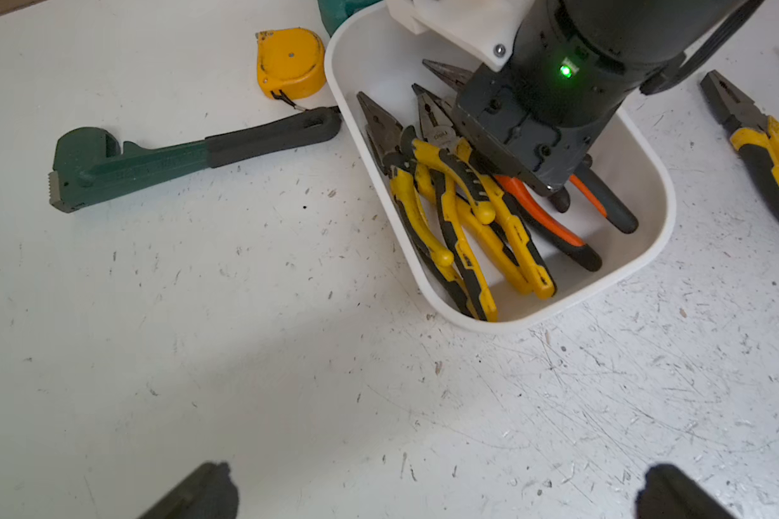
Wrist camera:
### How far in front of the tool tip does the dark green pipe wrench sit along the tool axis, ignoring sideways offset?
[1] 9.7 centimeters [2] 25.4 centimeters [3] 15.7 centimeters
[2] 25.4 centimeters

### how far left or right do the fingers have to go to be in line with the dark green pipe wrench
[1] right: 26.7 centimeters [2] left: 26.7 centimeters
[2] left: 26.7 centimeters

